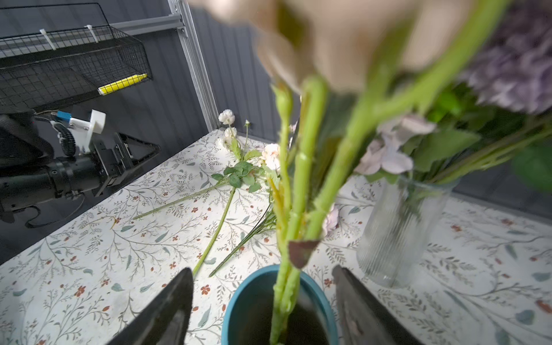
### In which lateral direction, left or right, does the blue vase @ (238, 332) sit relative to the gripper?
Left

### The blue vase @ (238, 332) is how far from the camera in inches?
Around 5 in

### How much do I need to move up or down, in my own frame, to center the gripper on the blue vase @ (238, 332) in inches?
Down by 3 in

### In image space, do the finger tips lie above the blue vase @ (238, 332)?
Yes

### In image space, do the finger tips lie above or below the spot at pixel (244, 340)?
Above

